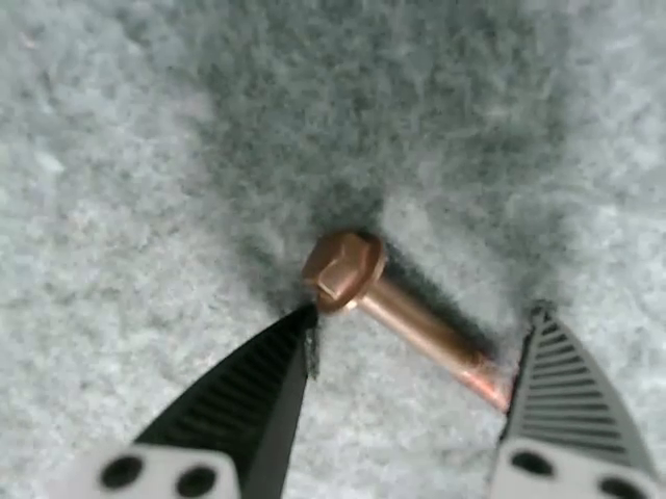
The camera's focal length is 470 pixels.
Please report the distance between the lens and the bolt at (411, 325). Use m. Somewhere near 0.113 metres.
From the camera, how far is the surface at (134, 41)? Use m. I'd estimate 0.093 metres.
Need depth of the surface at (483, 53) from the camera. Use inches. Maybe 3.7 inches.
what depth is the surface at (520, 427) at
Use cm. It's roughly 8.2 centimetres from the lens.
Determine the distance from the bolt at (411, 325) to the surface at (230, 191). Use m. approx 0.053 metres
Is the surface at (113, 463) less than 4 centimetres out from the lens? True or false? false
